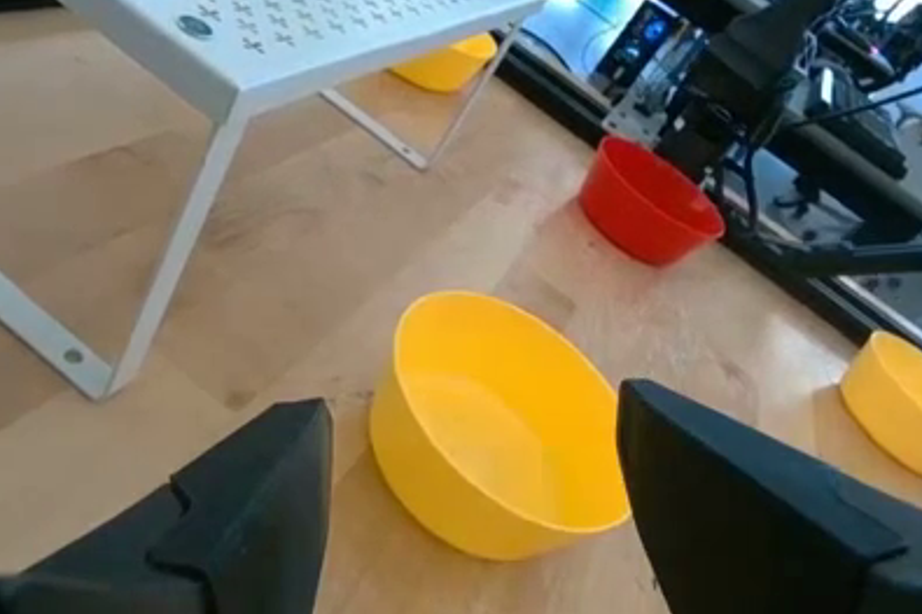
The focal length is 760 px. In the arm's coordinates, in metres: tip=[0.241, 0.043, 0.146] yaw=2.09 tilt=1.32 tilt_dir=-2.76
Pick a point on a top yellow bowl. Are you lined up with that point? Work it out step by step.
Top yellow bowl: pixel (493, 407)
Spot straight below the gripper: below the picture
Offset right in the picture ≈ 0.121 m
Offset up in the picture ≈ 0.179 m
Picture right, in the arm's axes = (cos(yaw), sin(yaw)) = (cos(2.09), sin(2.09)) = (-0.496, 0.868)
Picture up, in the arm's axes = (-sin(yaw), cos(yaw)) = (-0.868, -0.496)
Move = offset right · picture right + offset up · picture up = 0.121 · (-0.496, 0.868) + 0.179 · (-0.868, -0.496) = (-0.215, 0.016) m
Goal = tip + move = (0.241, 0.043) + (-0.215, 0.016) = (0.026, 0.059) m
Distance to move = √((-0.215)² + 0.016²) = 0.216 m
Lined up (within 0.02 m)? 0.216 ≥ 0.02, so no
